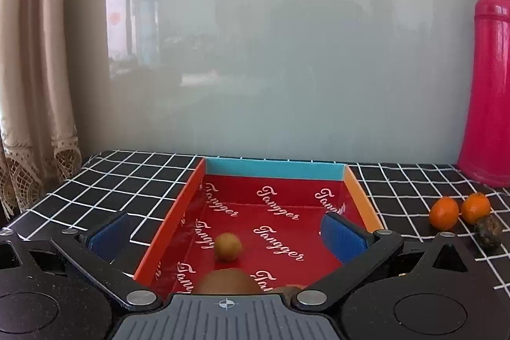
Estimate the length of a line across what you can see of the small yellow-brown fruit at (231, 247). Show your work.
Real size ≈ 2.5 cm
Edge pixels: (214, 249), (242, 246)
Size in the image = √((242 − 214)² + (249 − 246)²) = 28 px
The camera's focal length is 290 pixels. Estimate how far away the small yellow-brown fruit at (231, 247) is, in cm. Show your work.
Depth = focal length × real size / size in the image = 290 × 2.5 / 28 = 25.9 cm
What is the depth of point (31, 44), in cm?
45.5
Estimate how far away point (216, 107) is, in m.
0.516
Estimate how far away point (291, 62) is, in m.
0.465
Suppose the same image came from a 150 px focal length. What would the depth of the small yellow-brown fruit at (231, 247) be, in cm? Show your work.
Depth = focal length × real size / size in the image = 150 × 2.5 / 28 = 13.4 cm
